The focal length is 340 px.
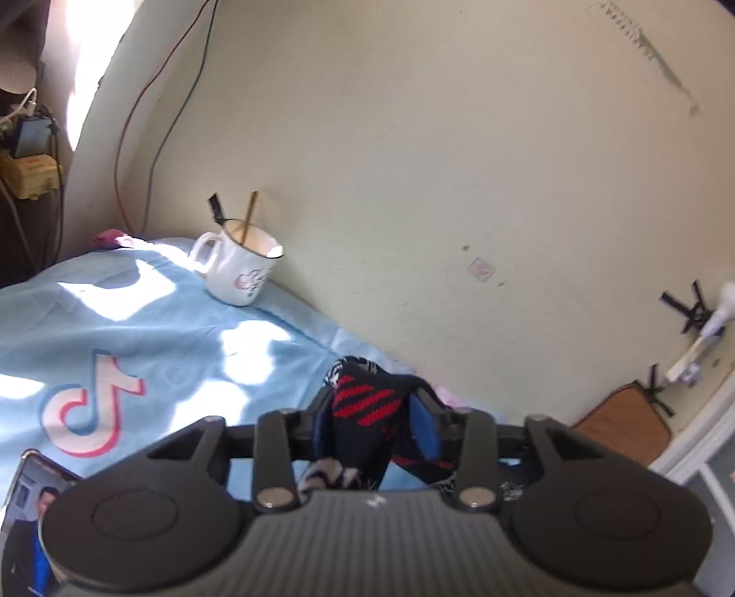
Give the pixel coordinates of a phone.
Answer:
(32, 496)

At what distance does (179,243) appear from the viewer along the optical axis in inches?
16.95

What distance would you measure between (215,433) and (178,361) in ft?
0.824

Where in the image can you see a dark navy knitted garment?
(365, 397)

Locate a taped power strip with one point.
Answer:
(689, 363)

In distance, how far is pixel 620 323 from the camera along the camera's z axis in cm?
48.0

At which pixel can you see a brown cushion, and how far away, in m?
(630, 423), 0.538 m

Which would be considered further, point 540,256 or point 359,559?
point 540,256

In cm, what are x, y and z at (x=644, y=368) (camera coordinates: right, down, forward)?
(52.5, 10.4, 51.0)

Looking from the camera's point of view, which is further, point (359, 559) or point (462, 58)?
point (462, 58)

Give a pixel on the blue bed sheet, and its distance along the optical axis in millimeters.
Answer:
(161, 331), 292 millimeters

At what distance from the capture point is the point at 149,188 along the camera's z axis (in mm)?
436

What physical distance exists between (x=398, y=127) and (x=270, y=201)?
204 millimetres

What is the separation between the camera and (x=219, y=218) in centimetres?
45.6

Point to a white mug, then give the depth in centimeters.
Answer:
[239,271], 39.0 centimeters

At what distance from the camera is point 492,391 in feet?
1.812

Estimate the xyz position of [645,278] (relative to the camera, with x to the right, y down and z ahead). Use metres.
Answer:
(0.457, -0.062, 0.444)

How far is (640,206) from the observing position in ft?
1.302

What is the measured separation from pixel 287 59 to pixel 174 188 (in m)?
0.259

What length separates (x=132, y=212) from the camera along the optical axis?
443 millimetres

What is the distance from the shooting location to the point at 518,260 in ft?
1.500

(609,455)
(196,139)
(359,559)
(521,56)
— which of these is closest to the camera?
(359,559)

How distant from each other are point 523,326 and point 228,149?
0.515 metres
